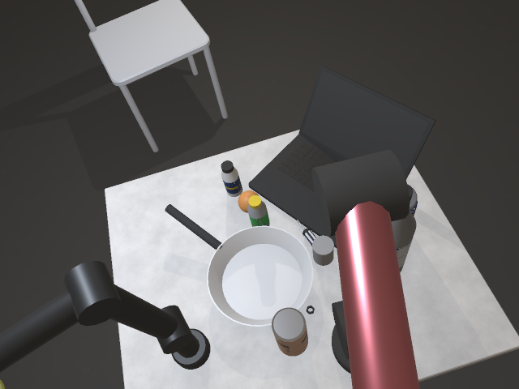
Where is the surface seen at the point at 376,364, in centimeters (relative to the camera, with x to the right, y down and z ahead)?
(13.4, 19.4, 51.3)

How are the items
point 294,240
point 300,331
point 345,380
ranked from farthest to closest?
point 294,240, point 345,380, point 300,331

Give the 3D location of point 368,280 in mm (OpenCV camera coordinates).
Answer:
(134, 106, 552)

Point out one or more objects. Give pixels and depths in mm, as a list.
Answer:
- can (290, 331): 847 mm
- cylinder (323, 250): 998 mm

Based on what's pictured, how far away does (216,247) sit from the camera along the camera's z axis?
3.459 feet

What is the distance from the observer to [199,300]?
1035mm

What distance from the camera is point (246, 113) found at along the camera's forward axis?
7.350 feet

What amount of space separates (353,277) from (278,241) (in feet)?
1.68

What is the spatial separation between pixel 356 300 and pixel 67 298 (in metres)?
0.38

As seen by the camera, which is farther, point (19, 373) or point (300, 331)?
point (19, 373)

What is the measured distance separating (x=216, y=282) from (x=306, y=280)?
0.20m

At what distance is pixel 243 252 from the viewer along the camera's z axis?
108.2cm

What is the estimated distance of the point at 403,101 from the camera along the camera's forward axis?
2.15 m

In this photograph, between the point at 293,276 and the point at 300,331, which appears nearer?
the point at 300,331

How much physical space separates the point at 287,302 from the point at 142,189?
0.52 meters

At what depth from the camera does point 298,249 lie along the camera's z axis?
3.414 ft

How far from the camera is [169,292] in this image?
41.51 inches

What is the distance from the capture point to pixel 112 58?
6.158ft
